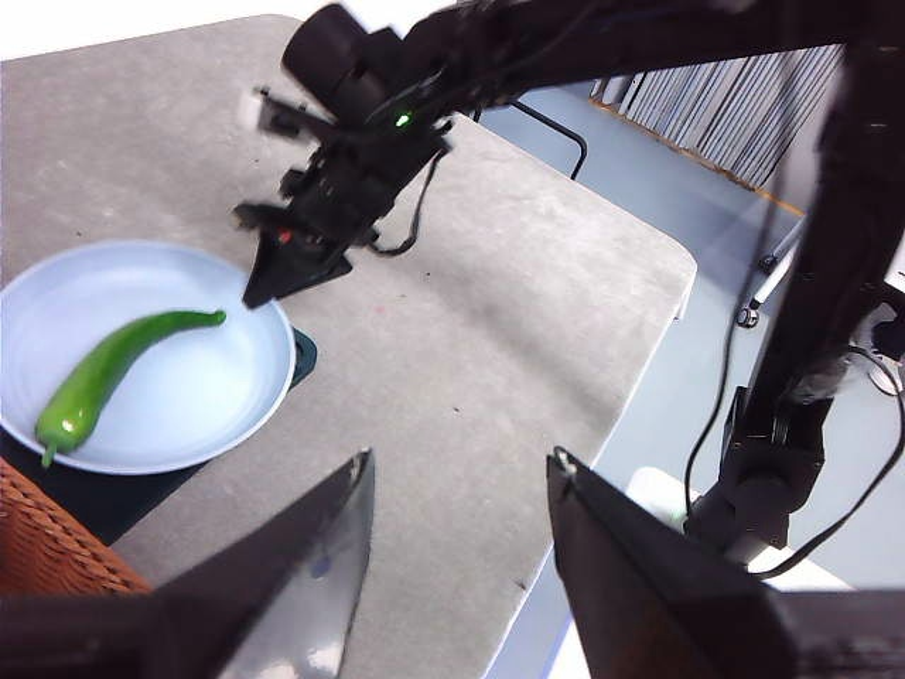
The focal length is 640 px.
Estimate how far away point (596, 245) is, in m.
0.871
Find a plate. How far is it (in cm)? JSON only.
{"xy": [200, 392], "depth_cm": 50.2}
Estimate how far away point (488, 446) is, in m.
0.563
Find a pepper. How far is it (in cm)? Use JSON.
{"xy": [67, 420], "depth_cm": 41.7}
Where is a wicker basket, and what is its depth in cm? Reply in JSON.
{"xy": [48, 552], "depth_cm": 35.0}
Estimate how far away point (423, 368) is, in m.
0.605
